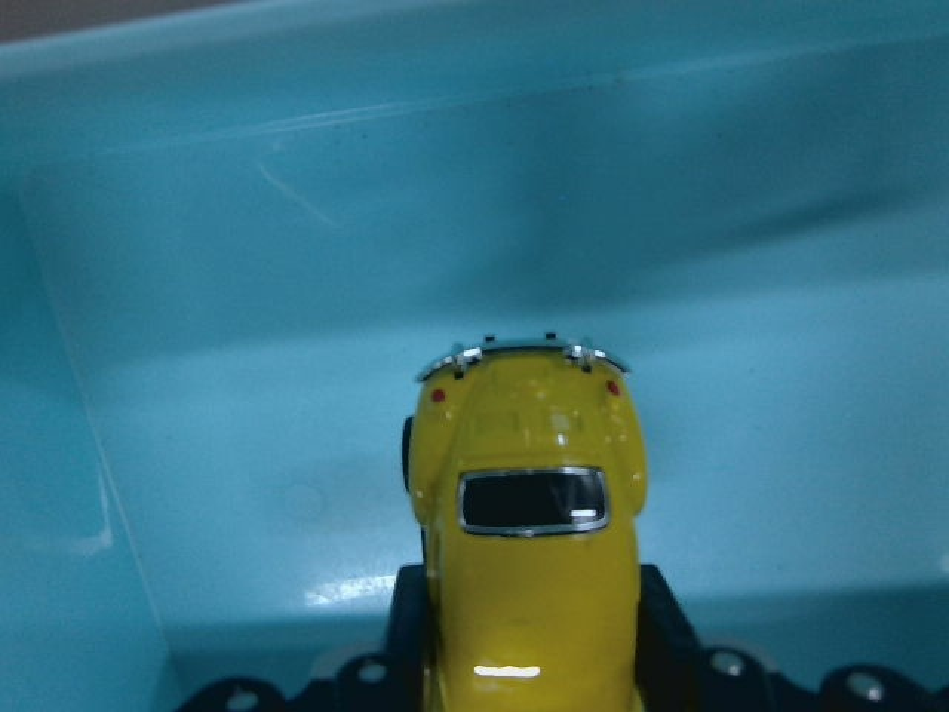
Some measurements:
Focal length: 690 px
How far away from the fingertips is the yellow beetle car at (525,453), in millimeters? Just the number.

51

